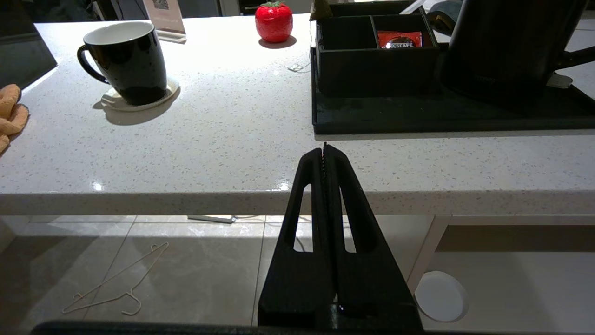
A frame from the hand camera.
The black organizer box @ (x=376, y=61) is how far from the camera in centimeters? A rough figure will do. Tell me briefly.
Along the camera's viewing axis, the black organizer box @ (x=376, y=61) is 39 cm out.

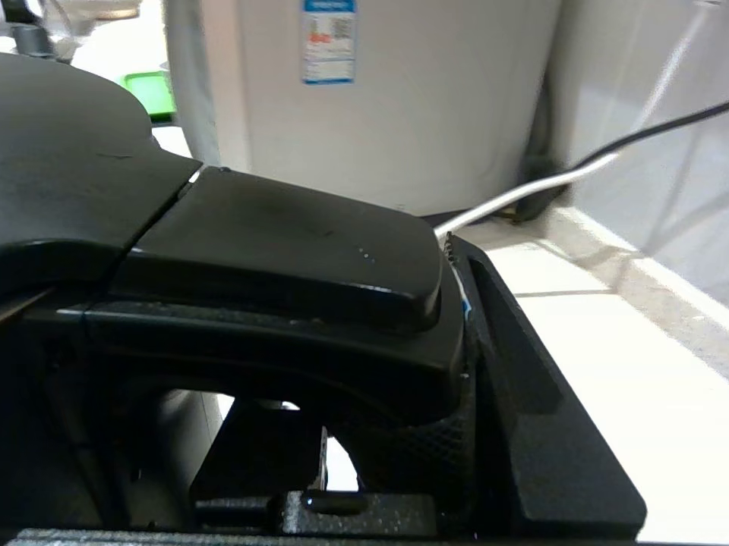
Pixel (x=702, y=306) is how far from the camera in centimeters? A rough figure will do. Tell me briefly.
Along the camera's viewing axis, pixel (x=702, y=306) is 43 cm out.

